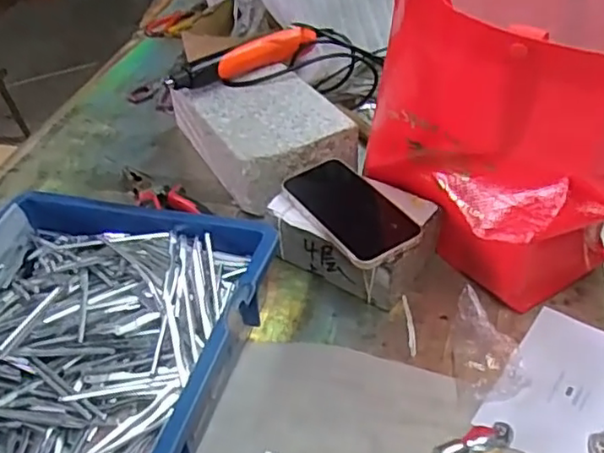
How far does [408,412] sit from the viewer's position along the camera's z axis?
500mm

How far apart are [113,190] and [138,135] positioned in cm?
11.7

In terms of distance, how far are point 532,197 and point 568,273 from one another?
0.302 feet

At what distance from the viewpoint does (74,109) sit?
2.892ft

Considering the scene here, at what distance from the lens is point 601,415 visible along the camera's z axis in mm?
485

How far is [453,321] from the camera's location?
570mm

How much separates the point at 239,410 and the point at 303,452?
6.4cm

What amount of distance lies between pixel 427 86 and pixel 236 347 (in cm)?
26.9

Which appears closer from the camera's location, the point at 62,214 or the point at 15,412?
the point at 15,412

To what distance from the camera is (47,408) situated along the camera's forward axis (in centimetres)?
49.6

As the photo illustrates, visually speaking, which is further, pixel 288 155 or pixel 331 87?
pixel 331 87

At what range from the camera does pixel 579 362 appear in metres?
0.522

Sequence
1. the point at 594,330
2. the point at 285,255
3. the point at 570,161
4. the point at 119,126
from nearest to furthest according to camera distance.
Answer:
1. the point at 570,161
2. the point at 594,330
3. the point at 285,255
4. the point at 119,126

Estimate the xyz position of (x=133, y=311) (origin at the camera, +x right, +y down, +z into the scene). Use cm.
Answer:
(-14.5, 7.3, 54.2)

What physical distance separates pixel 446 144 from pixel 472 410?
0.213 metres

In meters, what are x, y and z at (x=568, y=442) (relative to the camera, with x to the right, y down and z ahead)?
(0.200, 0.162, 0.471)

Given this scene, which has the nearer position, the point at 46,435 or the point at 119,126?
the point at 46,435

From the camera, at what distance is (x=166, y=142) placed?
2.651 feet

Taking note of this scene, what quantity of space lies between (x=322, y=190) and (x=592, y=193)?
1.143 feet

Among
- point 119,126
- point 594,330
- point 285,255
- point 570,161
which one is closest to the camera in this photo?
point 570,161

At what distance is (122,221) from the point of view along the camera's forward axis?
0.622 m

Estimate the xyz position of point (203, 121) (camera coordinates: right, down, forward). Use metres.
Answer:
(-0.112, -0.119, 0.711)

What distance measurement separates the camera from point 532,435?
476 millimetres
